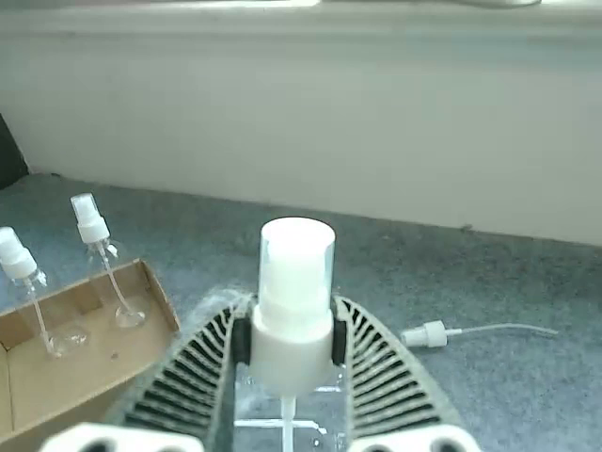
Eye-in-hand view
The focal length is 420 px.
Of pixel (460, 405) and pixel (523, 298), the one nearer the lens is pixel (460, 405).
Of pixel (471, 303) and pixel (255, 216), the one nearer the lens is pixel (471, 303).
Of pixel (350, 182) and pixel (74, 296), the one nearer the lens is pixel (74, 296).
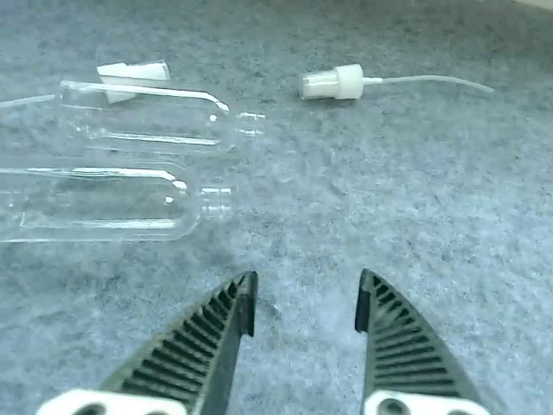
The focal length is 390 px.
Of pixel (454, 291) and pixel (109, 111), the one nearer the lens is pixel (454, 291).
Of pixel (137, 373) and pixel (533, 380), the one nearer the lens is pixel (137, 373).
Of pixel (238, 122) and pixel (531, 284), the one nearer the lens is pixel (531, 284).
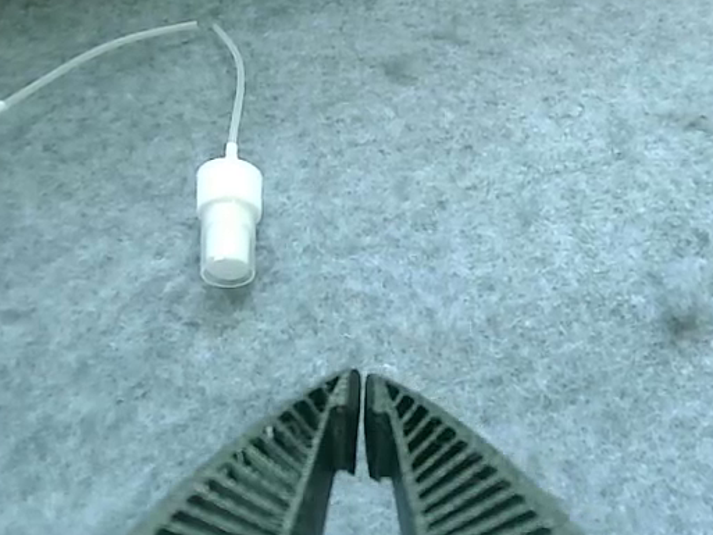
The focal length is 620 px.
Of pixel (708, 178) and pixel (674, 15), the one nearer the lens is pixel (708, 178).
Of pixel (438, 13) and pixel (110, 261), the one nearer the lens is pixel (110, 261).
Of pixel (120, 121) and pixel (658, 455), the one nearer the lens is pixel (658, 455).
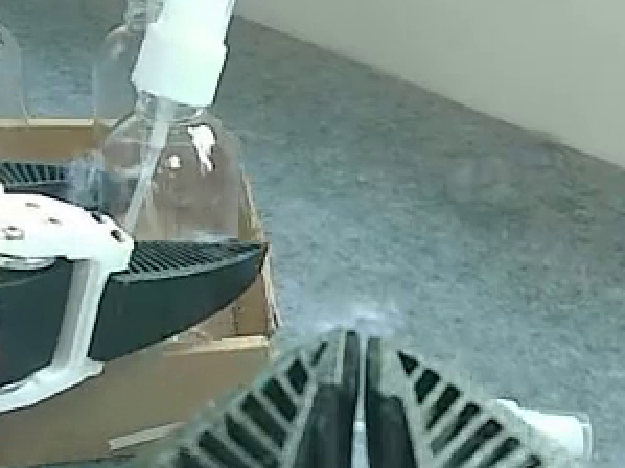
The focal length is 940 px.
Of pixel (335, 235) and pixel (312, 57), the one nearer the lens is pixel (335, 235).
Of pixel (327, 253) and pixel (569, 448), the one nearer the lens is pixel (569, 448).
